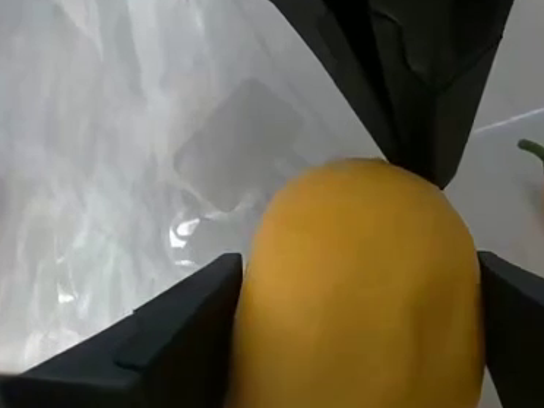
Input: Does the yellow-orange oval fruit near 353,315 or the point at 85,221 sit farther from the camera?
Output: The point at 85,221 is further away.
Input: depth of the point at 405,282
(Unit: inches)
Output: Somewhere near 3.1 in.
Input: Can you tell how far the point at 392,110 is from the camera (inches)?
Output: Around 3.9 in.
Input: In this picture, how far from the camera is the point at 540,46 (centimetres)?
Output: Maybe 16.2 cm.
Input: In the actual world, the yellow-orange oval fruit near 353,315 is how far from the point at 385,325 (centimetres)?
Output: About 0.5 cm, straight-line.
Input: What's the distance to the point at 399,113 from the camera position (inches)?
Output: Somewhere near 3.9 in.
